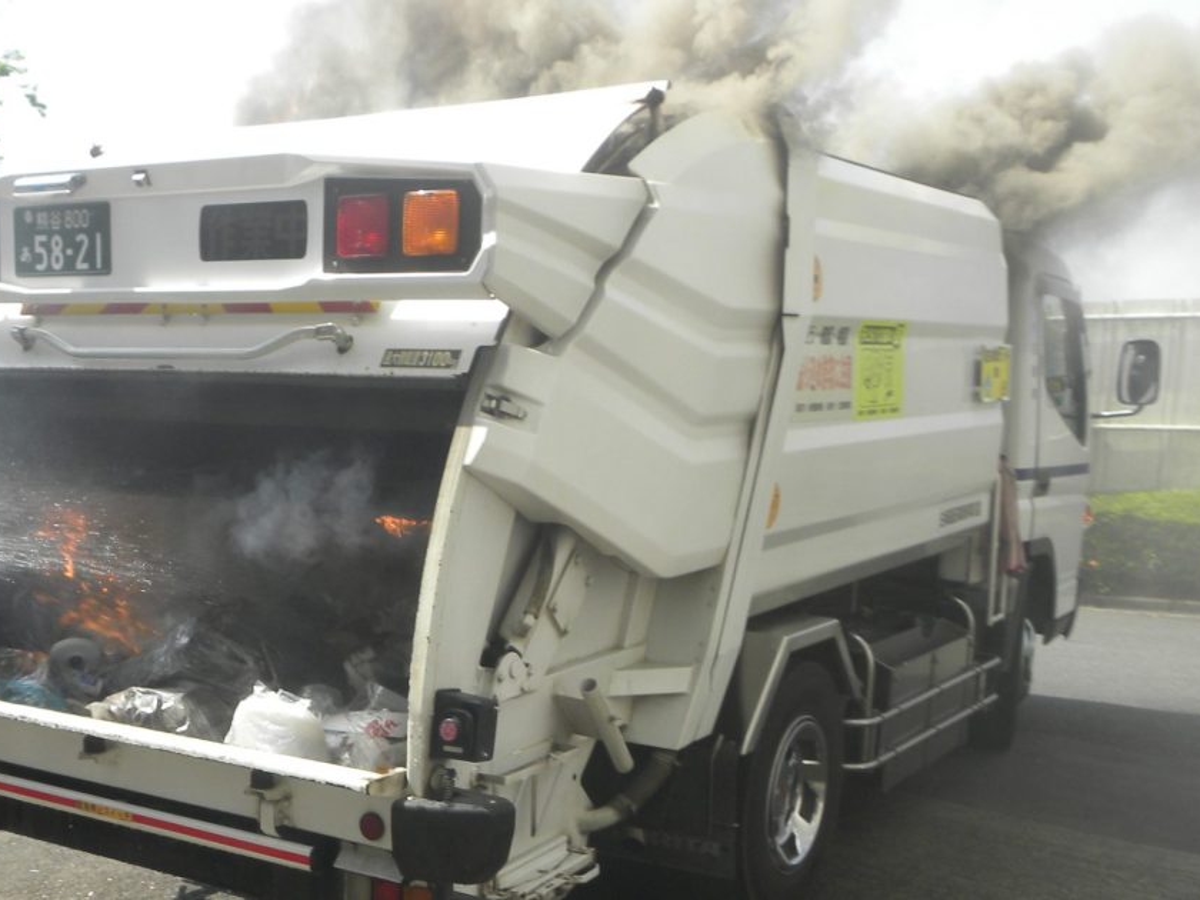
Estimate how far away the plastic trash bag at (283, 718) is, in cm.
353.3
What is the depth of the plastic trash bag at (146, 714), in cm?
382.6
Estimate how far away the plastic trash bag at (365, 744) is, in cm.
357.6
